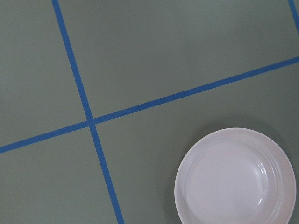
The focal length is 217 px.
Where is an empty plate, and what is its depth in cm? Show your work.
Position in the image: (236, 180)
Opposite edges: (176, 176), (294, 176)
Span in pixels = 294 - 176 = 118 px
Actual span: about 19.7 cm
Depth = focal length * actual span / span in pixels = 217 * 19.7 / 118 = 36.2 cm
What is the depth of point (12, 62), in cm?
35.9
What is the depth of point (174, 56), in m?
0.375
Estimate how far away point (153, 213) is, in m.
0.362
